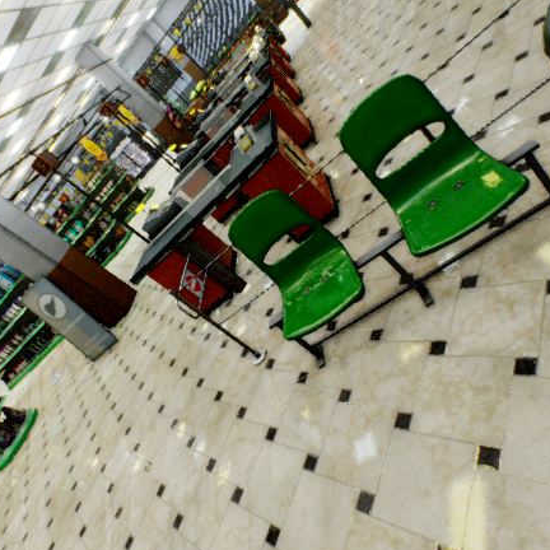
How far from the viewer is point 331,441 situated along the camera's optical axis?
97.5 inches

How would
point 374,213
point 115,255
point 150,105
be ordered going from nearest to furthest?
point 374,213
point 115,255
point 150,105

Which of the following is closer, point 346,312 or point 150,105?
point 346,312

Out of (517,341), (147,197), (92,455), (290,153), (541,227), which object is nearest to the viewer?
(517,341)

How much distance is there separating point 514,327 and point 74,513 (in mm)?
4486

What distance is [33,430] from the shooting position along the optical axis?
289 inches

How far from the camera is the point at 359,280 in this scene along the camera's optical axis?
7.65 feet

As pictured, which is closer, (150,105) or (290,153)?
(290,153)

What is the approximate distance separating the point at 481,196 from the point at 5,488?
8.03 m

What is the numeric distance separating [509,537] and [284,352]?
6.17 feet

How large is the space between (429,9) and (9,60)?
8.62 m

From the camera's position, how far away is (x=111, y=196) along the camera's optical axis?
1628 centimetres

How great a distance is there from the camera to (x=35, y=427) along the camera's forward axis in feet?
24.4

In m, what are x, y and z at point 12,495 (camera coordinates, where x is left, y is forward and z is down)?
(4.07, 5.96, 3.41)

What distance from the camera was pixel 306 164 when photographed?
4.03m

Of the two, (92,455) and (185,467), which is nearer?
(185,467)

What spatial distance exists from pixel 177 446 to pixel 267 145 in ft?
9.40

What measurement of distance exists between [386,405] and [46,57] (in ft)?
41.5

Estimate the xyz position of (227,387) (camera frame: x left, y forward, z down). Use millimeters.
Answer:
(438, 3593, 987)

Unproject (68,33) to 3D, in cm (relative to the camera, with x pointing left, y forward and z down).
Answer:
(584, 1065, -681)

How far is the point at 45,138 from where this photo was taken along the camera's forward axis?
18048mm

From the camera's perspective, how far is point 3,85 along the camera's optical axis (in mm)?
9127

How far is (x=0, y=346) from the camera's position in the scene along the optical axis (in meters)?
11.8
